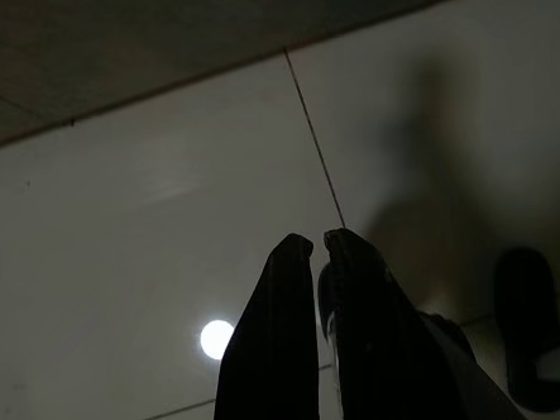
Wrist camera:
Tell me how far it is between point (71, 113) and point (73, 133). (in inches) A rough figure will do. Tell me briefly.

roughly 3 inches

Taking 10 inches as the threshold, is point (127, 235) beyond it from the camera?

yes

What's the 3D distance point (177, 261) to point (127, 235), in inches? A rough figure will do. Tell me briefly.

Best guess: 3 inches.

